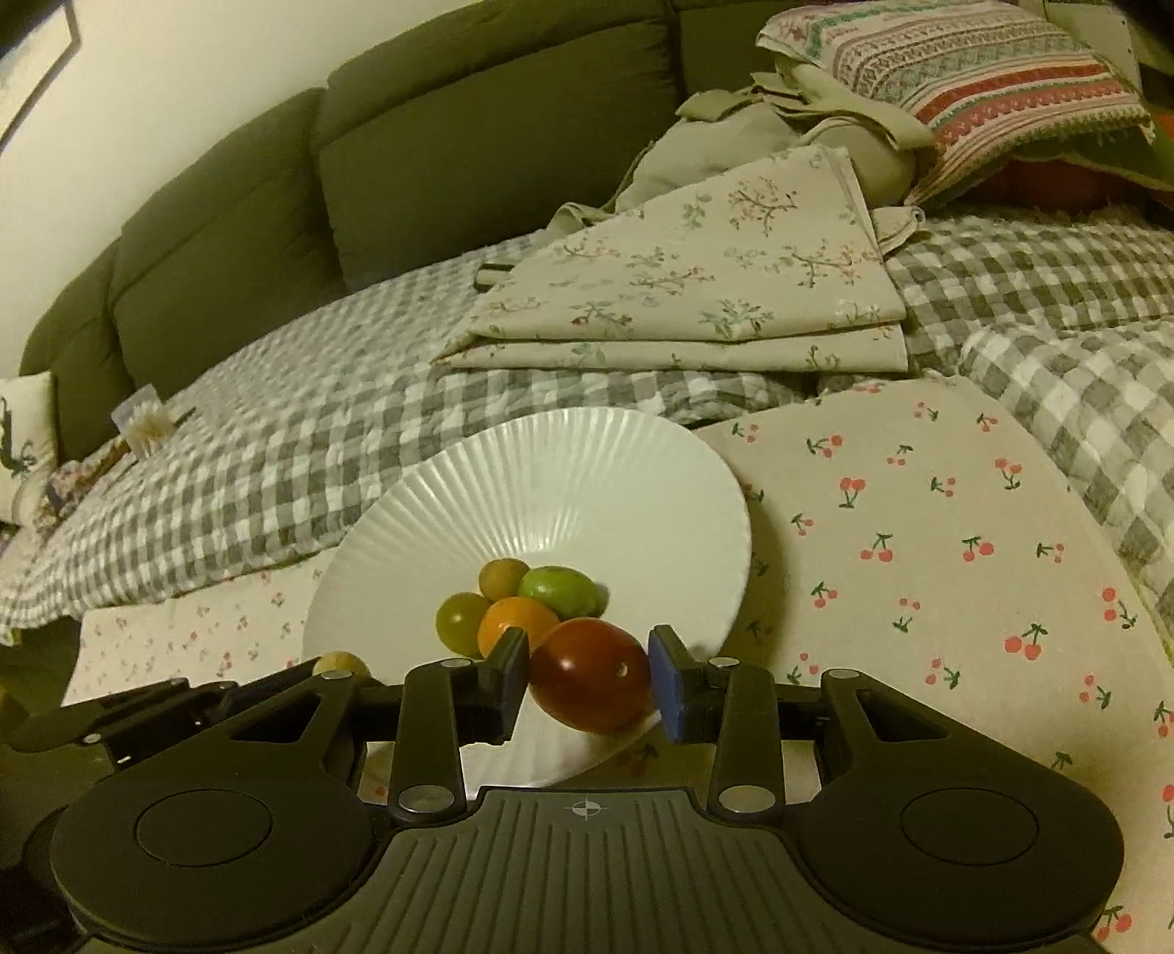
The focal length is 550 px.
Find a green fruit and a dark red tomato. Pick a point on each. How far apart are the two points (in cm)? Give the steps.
Green fruit: pixel (560, 588), depth ~ 22.6 cm
Dark red tomato: pixel (588, 674), depth ~ 13.0 cm
Gap in the image plane ~ 1.4 cm
Depth gap = 22.6 - 13.0 = 9.6 cm
Total distance = sqrt(gap in the image plane**2 + depth gap**2) = sqrt(1.4**2 + 9.6**2) = 9.7 cm
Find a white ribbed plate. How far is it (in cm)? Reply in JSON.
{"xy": [617, 494], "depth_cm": 26.7}
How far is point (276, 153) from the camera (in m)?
0.669
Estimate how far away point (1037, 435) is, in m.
0.189
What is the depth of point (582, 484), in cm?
27.9
